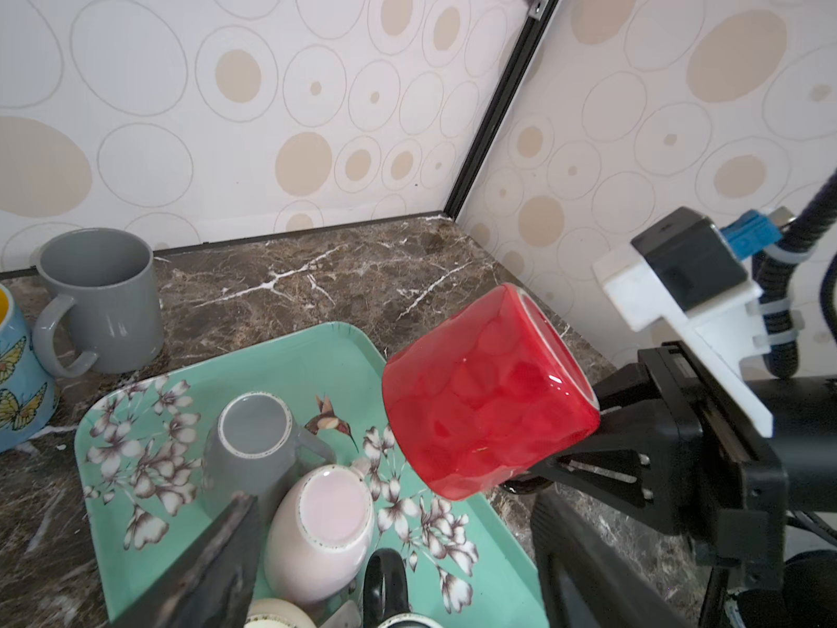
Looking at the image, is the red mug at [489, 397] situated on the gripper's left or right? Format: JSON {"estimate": "right"}
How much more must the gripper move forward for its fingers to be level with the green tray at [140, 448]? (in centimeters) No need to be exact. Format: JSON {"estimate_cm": 17}
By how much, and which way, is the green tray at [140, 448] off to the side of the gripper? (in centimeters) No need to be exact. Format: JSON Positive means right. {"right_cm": -23}
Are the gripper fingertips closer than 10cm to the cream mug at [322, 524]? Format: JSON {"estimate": false}
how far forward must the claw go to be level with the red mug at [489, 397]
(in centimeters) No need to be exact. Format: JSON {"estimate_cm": 7}
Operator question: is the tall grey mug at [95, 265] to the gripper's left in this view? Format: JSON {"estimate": true}
